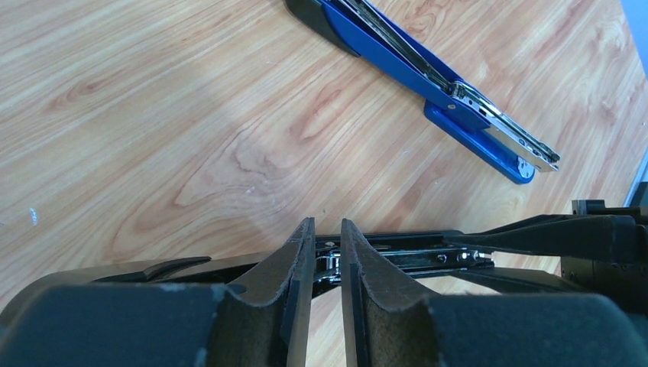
The blue stapler - right of the hand or not?
A. No B. Yes
B.
Determine if the end effector, advanced 0.055 metres along its pointing direction, would still be short of the blue stapler.
A. No B. Yes
B.
